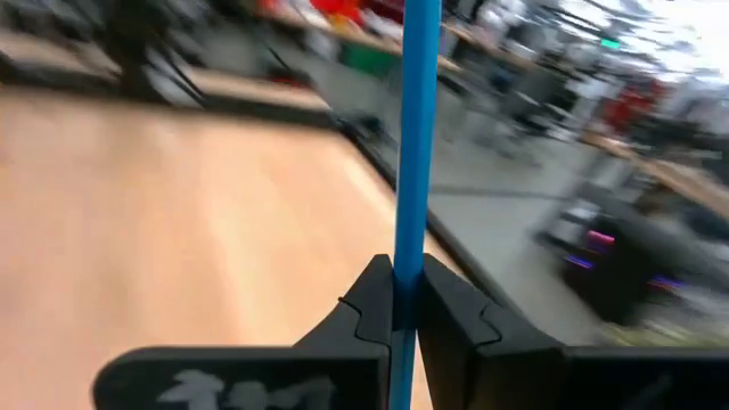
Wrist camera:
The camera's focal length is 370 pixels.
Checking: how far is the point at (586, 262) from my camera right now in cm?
218.8 centimeters.
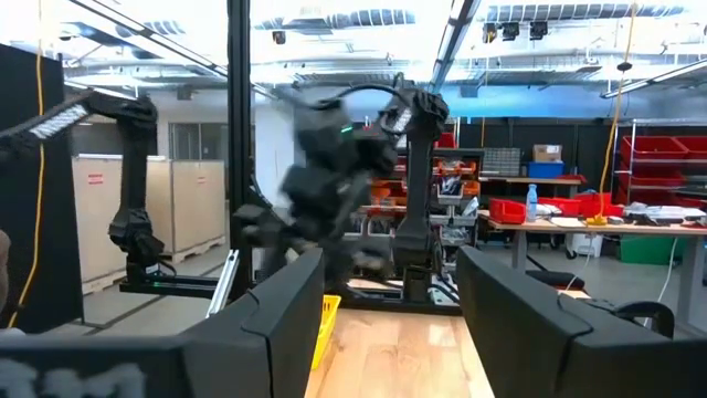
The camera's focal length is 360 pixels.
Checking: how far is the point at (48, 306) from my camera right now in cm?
227.2 centimeters.
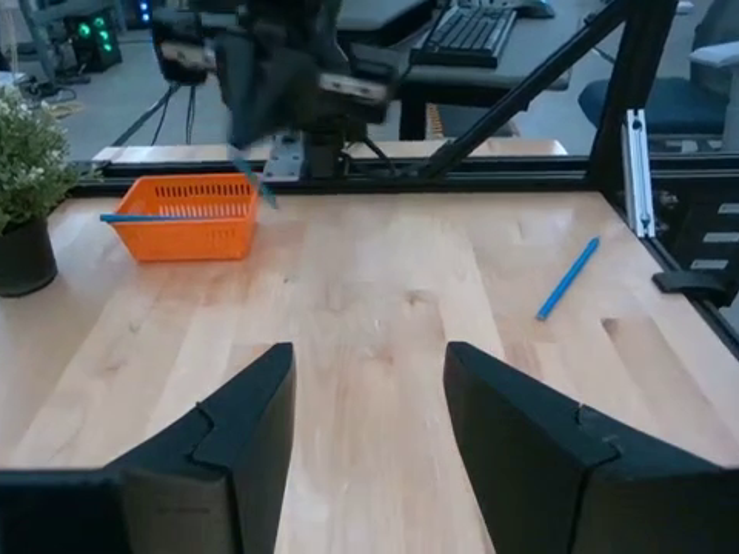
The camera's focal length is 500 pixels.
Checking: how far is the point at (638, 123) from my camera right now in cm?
60.7 centimeters.
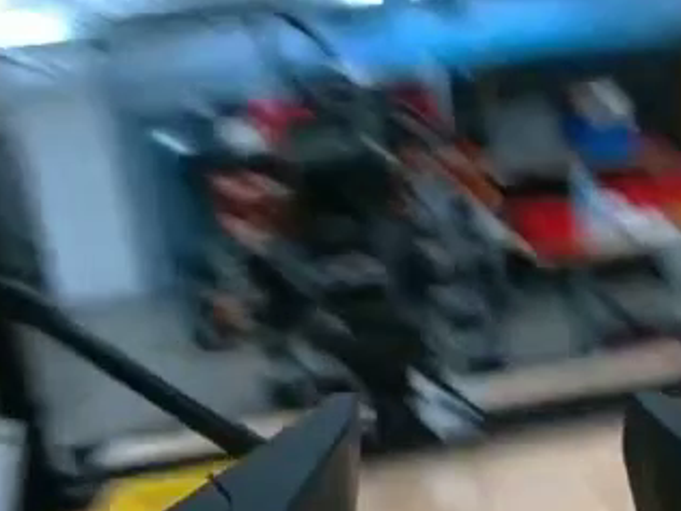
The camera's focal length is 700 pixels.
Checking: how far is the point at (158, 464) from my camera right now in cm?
74.2 centimeters.
